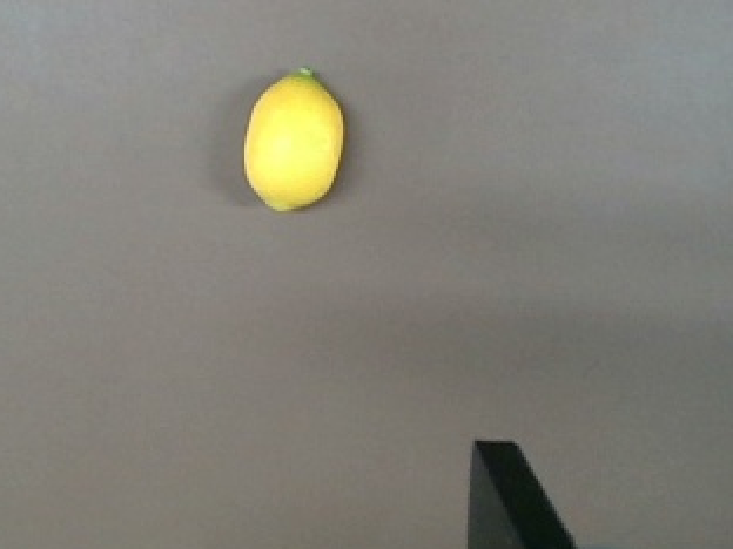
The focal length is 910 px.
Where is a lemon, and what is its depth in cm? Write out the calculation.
Position in the image: (292, 148)
Endpoints: (293, 73), (293, 207)
Apparent size = 207 - 73 = 134 px
Real size ≈ 8.6 cm
Depth = focal length * real size / apparent size = 910 * 8.6 / 134 = 58.4 cm
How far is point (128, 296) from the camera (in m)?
0.636
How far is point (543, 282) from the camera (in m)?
0.634
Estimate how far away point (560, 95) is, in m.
0.625
